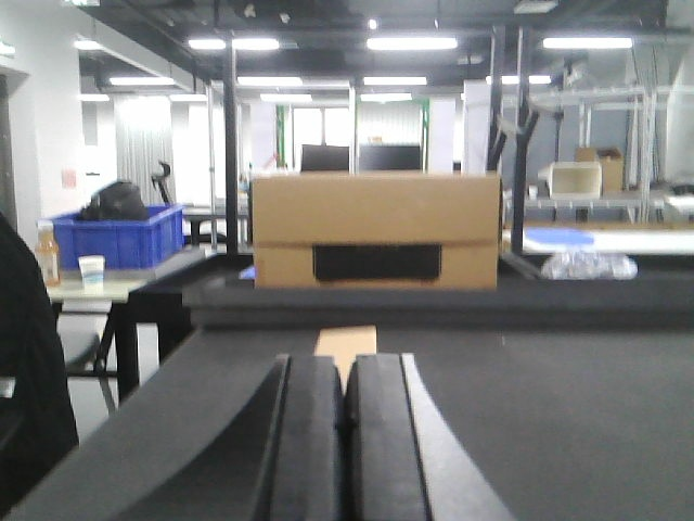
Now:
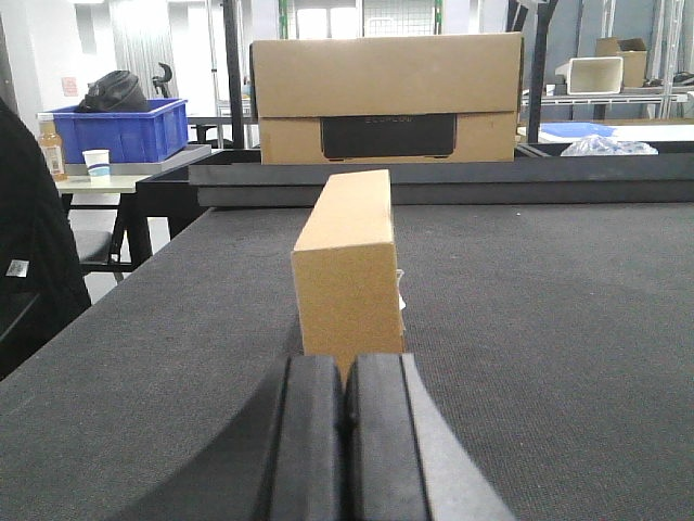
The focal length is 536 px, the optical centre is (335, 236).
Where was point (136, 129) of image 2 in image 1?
[132, 236]
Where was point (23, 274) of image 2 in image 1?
[9, 393]
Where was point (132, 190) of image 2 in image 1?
[125, 300]
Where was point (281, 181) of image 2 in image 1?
[272, 303]
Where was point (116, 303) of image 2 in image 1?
[104, 447]
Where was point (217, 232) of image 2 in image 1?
[208, 358]
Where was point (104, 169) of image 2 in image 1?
[98, 278]
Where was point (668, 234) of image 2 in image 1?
[647, 371]
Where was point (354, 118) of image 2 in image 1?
[344, 244]
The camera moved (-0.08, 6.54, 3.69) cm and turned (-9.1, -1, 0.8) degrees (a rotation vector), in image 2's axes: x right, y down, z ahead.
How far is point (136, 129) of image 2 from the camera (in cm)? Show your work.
Same point in image 1: (132, 236)
Lens distortion: small
Without the rotation = (132, 236) rotated by (9.1, 1, -0.8) degrees = (140, 153)
Parallax in y = 153 − 129 = 24 px
Pixels from centre = 153 − 236 = -83 px
Depth = (focal length × move down − pixels from centre × move ahead) / parallax = (536 × 6.54 − (-83) × 3.69) / 24 = (3505.44 − (-306.27)) / 24 = 3811.71 / 24 = 158.8 cm
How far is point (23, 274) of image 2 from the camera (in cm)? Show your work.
Same point in image 1: (9, 393)
Lens distortion: small
Without the rotation = (9, 393) rotated by (9.1, 1, -0.8) degrees = (34, 307)
Parallax in y = 307 − 274 = 33 px
Pixels from centre = 307 − 236 = 71 px
Depth = (focal length × move down − pixels from centre × move ahead) / parallax = (536 × 6.54 − 71 × 3.69) / 33 = (3505.44 − 261.99) / 33 = 3243.45 / 33 = 98.3 cm
